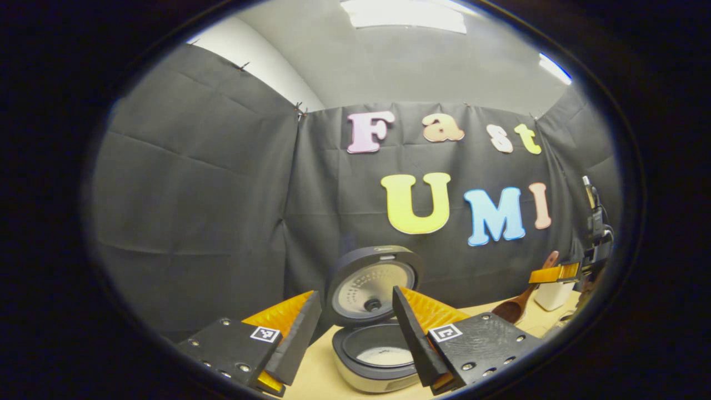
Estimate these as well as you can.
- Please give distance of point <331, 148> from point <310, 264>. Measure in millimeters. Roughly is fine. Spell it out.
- seven hundred sixty-four millimetres
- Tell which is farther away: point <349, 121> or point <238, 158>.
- point <349, 121>
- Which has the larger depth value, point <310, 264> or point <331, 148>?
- point <331, 148>
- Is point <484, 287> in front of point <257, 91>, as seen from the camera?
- yes
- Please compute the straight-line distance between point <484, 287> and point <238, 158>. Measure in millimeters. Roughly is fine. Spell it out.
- one thousand three hundred sixty-six millimetres
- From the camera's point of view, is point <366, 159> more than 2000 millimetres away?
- no
